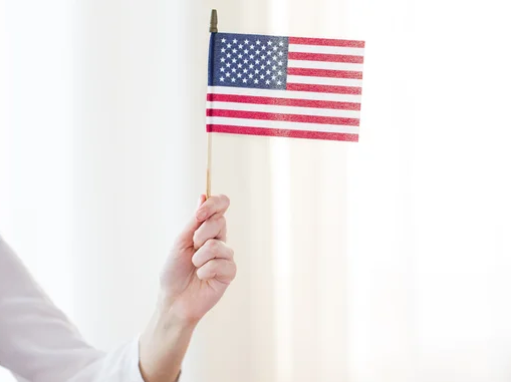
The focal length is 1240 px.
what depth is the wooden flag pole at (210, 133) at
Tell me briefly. The distance from the camera to the wooden flag pole at (210, 133) is 50.0 in.
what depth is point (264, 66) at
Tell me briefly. The distance from the camera to point (264, 66) is 51.0 in.
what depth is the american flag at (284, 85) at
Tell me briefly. The distance from the camera to the american flag at (284, 85) is 51.4 in.
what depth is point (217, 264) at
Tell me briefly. The distance from the camera to point (217, 264) is 47.0 in.
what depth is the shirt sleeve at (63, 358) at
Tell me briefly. The distance from the camera to the shirt sleeve at (63, 358) is 49.5 in.
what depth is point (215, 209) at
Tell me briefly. The distance from the camera to point (215, 209) is 47.7 in.
